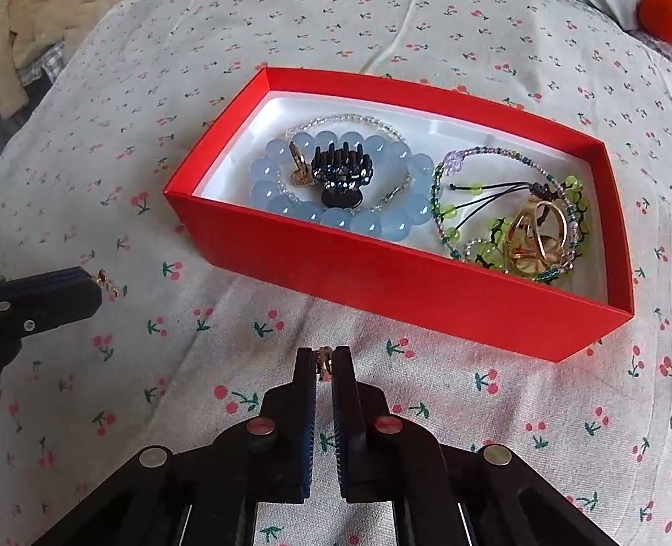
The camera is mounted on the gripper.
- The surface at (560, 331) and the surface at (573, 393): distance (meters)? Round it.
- Approximately 0.04 meters.
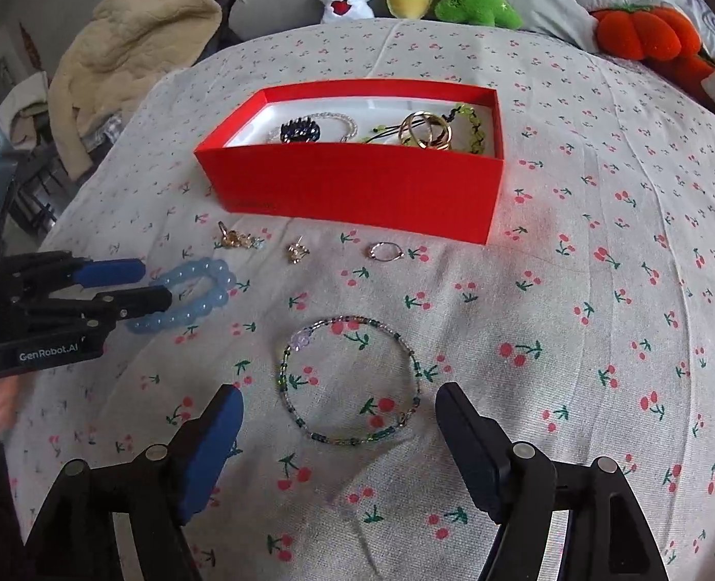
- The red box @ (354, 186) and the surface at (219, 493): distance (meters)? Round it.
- Approximately 0.16 meters.
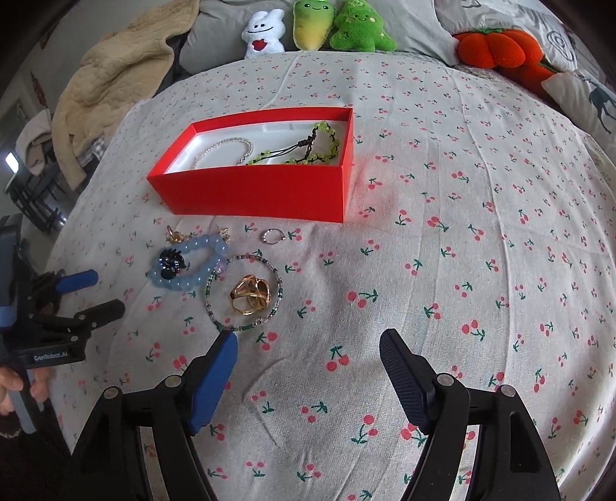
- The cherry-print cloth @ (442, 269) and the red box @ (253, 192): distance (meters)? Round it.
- Approximately 0.15 meters.
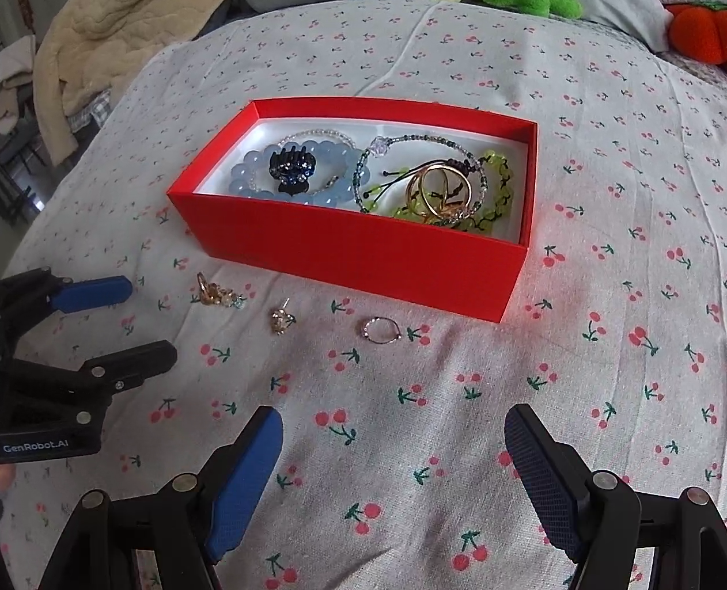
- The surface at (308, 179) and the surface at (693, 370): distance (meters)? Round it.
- Approximately 0.23 meters.
